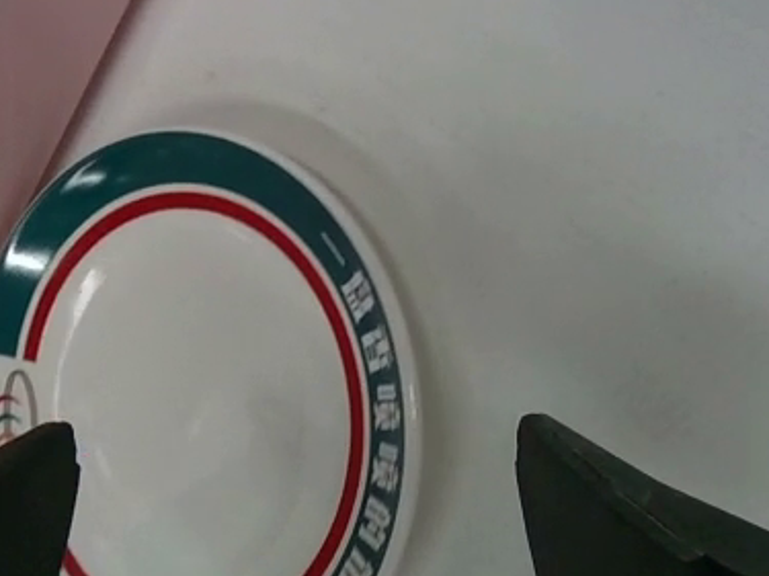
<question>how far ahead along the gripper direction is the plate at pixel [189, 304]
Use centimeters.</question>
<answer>9.4 centimeters.</answer>
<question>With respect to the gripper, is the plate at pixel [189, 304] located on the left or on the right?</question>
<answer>Left.</answer>
